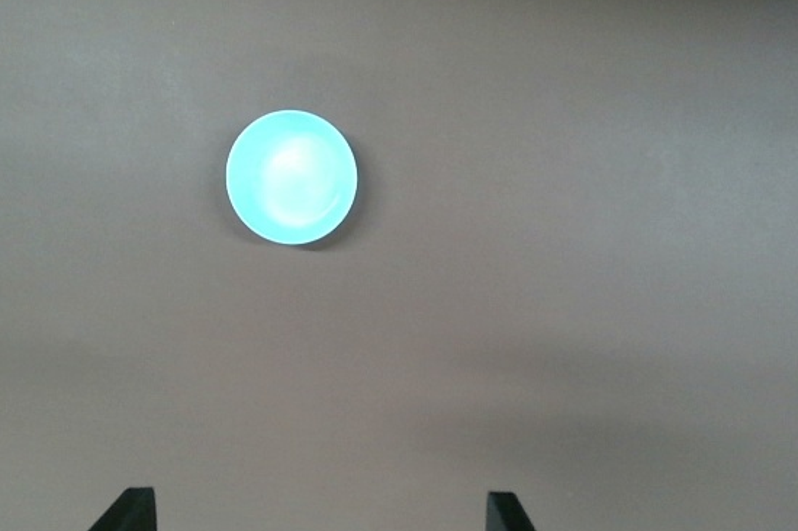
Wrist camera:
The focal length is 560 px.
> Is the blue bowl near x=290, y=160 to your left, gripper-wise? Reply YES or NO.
YES
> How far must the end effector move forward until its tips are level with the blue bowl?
roughly 39.8 cm
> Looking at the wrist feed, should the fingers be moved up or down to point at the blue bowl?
up
